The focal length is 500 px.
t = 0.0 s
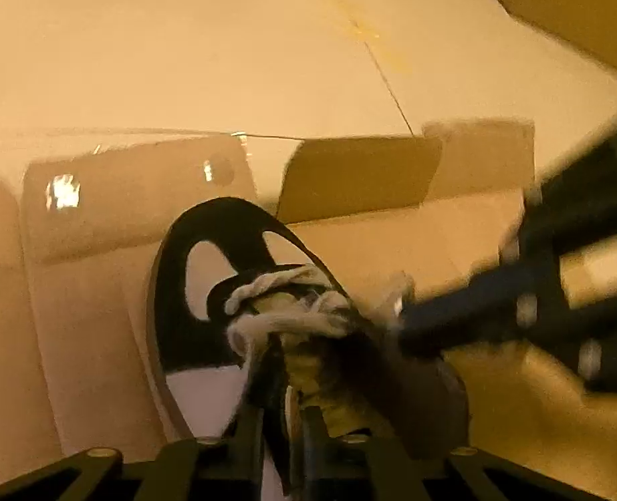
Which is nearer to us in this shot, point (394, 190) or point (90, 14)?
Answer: That's point (394, 190).
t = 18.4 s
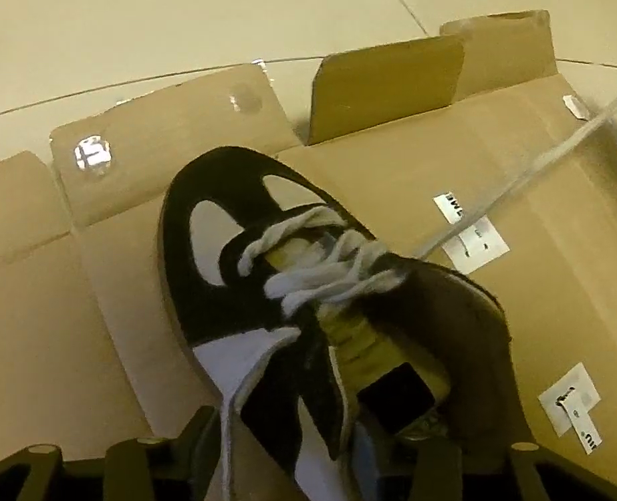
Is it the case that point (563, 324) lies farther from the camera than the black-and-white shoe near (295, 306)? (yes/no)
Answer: yes
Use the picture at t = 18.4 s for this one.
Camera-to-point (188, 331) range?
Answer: 214 mm from the camera.
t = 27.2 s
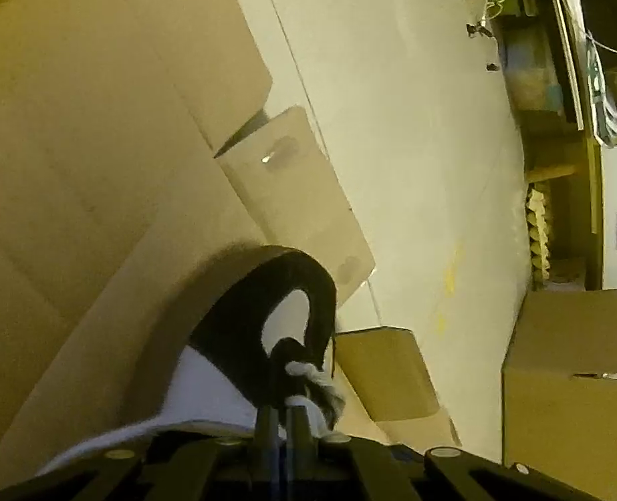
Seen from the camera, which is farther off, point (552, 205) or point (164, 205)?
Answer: Looks like point (552, 205).
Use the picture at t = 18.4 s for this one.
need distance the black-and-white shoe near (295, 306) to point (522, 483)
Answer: I get 120 mm.
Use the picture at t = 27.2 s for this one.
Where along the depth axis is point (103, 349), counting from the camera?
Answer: I'd estimate 199 mm.
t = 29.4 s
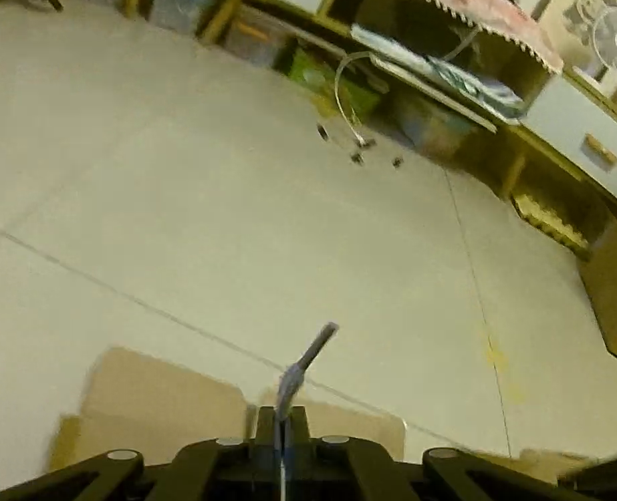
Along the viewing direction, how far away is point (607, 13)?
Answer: Point (607, 13) sits about 1071 mm away.
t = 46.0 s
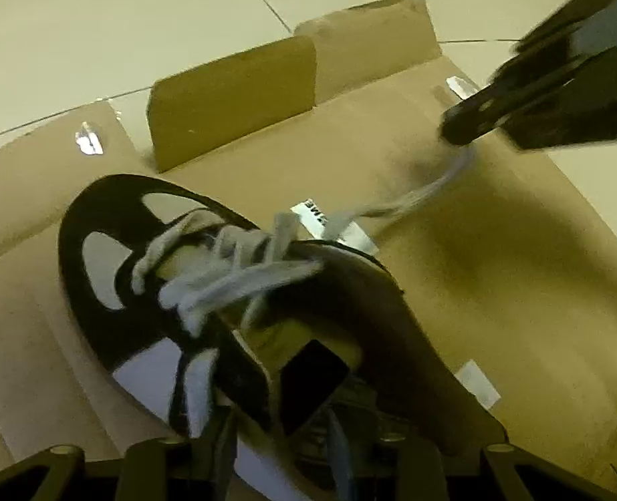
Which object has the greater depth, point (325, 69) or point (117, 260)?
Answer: I'd go with point (325, 69).
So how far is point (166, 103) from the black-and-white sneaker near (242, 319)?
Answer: Roughly 158 mm in a straight line.
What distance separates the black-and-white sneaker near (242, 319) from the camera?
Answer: About 180 mm from the camera.
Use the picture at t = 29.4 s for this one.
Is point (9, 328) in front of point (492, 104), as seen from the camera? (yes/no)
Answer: yes
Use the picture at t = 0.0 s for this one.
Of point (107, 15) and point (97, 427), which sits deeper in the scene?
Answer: It's point (107, 15).
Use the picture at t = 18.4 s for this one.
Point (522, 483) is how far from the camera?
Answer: Point (522, 483) sits about 75 mm away.
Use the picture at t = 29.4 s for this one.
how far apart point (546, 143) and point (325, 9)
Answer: Somewhere around 645 mm.
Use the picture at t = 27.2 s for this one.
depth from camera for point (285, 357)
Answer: About 220 mm from the camera.
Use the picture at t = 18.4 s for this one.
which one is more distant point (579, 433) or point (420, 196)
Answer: Probably point (420, 196).
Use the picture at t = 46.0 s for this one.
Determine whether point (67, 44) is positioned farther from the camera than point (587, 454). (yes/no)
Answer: yes
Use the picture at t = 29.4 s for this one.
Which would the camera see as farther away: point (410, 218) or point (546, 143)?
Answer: Looks like point (546, 143).
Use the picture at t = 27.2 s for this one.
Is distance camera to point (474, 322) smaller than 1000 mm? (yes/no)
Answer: yes
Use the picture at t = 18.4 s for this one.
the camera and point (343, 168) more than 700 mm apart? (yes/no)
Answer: no
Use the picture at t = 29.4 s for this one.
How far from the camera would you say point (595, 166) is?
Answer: Roughly 1169 mm.
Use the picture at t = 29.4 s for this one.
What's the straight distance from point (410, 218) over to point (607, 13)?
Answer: Roughly 892 mm in a straight line.
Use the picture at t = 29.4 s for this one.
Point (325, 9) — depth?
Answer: The depth is 1095 mm.
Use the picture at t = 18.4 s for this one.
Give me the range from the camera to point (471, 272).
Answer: Approximately 295 mm.
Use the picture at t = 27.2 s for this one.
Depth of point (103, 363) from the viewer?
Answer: Maybe 198 mm.
